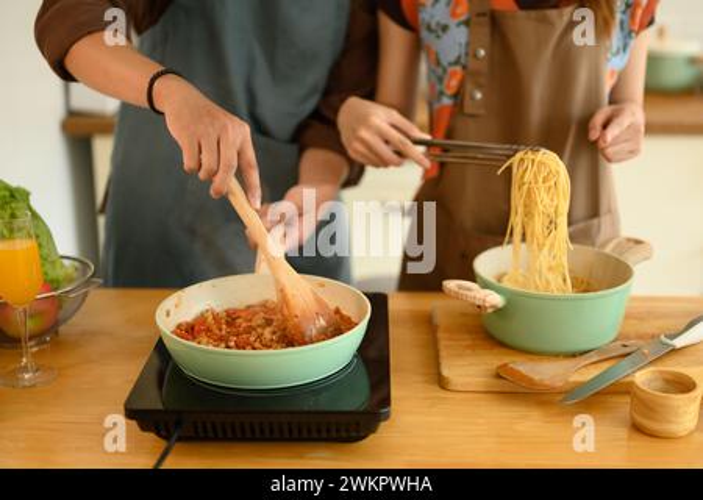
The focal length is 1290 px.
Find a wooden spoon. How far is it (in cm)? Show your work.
Location: (285, 275)
Edge pixels: (230, 180), (321, 332)
Span in pixels = √((321 − 230)² + (332 − 180)²) = 177 px
Physical span ≈ 21.7 cm
Depth = focal length × physical span / span in pixels = 1290 × 21.7 / 177 = 158.2 cm
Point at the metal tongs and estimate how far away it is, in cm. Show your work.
Location: (471, 152)
Edge pixels: (413, 142), (539, 149)
Span in pixels = √((539 − 413)² + (149 − 142)²) = 126 px
Physical span ≈ 17.4 cm
Depth = focal length × physical span / span in pixels = 1290 × 17.4 / 126 = 178.1 cm
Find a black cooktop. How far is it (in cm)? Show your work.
Location: (272, 407)
Edge pixels: (125, 413), (388, 385)
Span in pixels = √((388 − 125)² + (413 − 385)²) = 264 px
Physical span ≈ 29.8 cm
Depth = focal length × physical span / span in pixels = 1290 × 29.8 / 264 = 145.6 cm
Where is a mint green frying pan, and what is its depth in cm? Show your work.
Location: (258, 360)
Edge pixels: (161, 332), (363, 338)
Span in pixels = √((363 − 161)² + (338 − 332)²) = 202 px
Physical span ≈ 23.3 cm
Depth = focal length × physical span / span in pixels = 1290 × 23.3 / 202 = 148.8 cm
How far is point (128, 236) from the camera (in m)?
2.158
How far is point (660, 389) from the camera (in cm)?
149.8
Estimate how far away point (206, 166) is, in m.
1.587
